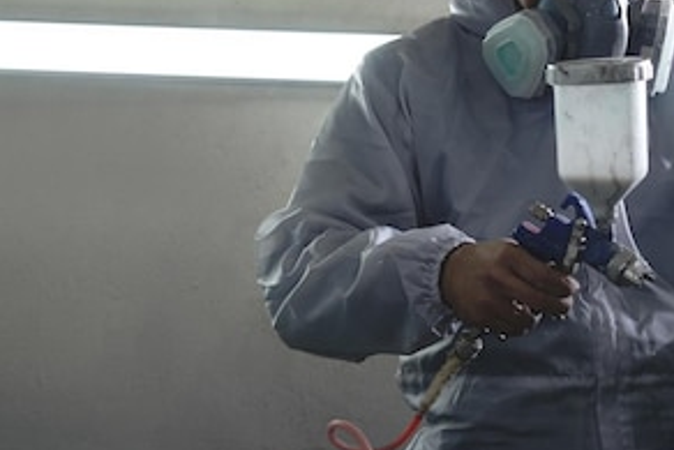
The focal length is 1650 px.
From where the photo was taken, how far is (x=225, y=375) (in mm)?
2704

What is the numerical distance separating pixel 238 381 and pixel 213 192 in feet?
1.03

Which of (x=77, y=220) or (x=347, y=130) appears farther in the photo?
(x=77, y=220)

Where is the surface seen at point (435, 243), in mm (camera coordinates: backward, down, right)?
(-1583, 18, 95)

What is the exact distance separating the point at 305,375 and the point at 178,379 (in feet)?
0.69

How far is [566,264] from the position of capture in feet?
4.90

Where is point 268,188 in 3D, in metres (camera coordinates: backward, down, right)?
(-2.71, -0.06, -0.11)

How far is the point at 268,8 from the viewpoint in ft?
8.93

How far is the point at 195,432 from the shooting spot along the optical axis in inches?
107

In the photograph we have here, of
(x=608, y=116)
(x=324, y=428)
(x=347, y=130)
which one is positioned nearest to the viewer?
(x=608, y=116)

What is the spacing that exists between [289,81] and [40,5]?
45cm

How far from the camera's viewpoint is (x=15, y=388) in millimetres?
2748

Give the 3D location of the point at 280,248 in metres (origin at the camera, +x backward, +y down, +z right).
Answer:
(-1.77, 0.02, -0.06)

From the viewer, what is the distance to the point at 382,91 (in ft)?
6.13

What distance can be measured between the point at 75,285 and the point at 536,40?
1232mm

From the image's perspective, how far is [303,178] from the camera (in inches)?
72.2

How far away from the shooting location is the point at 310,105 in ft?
8.87

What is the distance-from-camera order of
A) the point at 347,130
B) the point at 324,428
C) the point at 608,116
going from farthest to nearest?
the point at 324,428
the point at 347,130
the point at 608,116

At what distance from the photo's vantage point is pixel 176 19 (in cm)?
274

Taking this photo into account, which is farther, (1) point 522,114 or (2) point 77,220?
(2) point 77,220

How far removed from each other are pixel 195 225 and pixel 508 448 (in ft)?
3.63

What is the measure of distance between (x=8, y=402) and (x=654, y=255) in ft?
4.47

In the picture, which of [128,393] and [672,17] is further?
[128,393]
